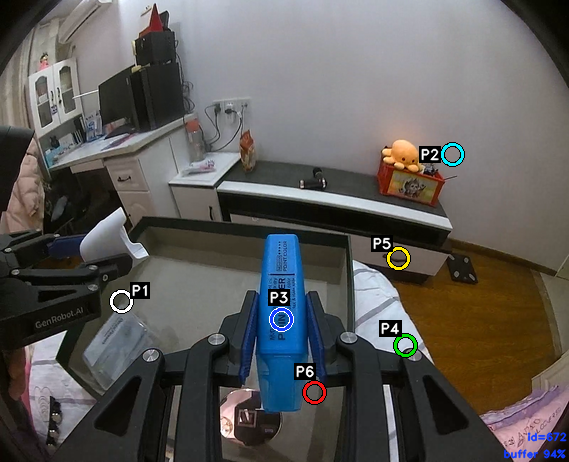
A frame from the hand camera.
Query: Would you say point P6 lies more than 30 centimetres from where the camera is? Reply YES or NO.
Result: NO
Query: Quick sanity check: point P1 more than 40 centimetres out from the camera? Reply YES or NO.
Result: NO
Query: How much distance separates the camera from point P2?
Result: About 88.6 centimetres
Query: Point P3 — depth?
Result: About 9.7 centimetres
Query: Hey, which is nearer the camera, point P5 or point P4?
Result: Point P4
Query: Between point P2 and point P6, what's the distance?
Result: About 135.4 centimetres
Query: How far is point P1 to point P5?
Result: About 112.3 centimetres
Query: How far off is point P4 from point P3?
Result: About 17.9 centimetres
